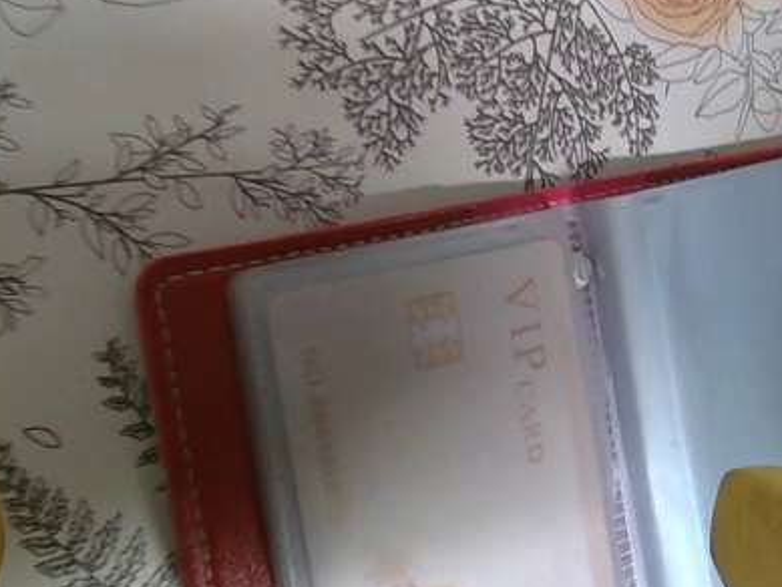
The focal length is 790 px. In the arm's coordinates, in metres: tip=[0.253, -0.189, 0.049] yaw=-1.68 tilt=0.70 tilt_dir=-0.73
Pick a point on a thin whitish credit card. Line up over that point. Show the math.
Thin whitish credit card: pixel (441, 423)
Where the gripper would land: (309, 458)
Offset right in the picture ≈ 0.023 m
Offset up in the picture ≈ 0.004 m
Picture right, in the arm's axes = (cos(yaw), sin(yaw)) = (cos(-1.68), sin(-1.68)) = (-0.109, -0.994)
Picture up, in the arm's axes = (-sin(yaw), cos(yaw)) = (0.994, -0.109)
Move = offset right × picture right + offset up × picture up = 0.023 × (-0.109, -0.994) + 0.004 × (0.994, -0.109) = (0.001, -0.023) m
Goal = tip + move = (0.253, -0.189) + (0.001, -0.023) = (0.254, -0.212) m
Distance to move = √(0.001² + (-0.023)²) = 0.023 m
Lined up to begin with (within 0.02 m)? 0.023 ≥ 0.02, so no
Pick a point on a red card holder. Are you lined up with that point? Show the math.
Red card holder: pixel (183, 290)
Where the gripper would land: (309, 458)
Offset right in the picture ≈ -0.018 m
Offset up in the picture ≈ 0.025 m
Picture right, in the arm's axes = (cos(yaw), sin(yaw)) = (cos(-1.68), sin(-1.68)) = (-0.109, -0.994)
Picture up, in the arm's axes = (-sin(yaw), cos(yaw)) = (0.994, -0.109)
Move = offset right × picture right + offset up × picture up = -0.018 × (-0.109, -0.994) + 0.025 × (0.994, -0.109) = (0.027, 0.015) m
Goal = tip + move = (0.253, -0.189) + (0.027, 0.015) = (0.280, -0.174) m
Distance to move = √(0.027² + 0.015²) = 0.031 m
Lined up (within 0.02 m)? 0.031 ≥ 0.02, so no
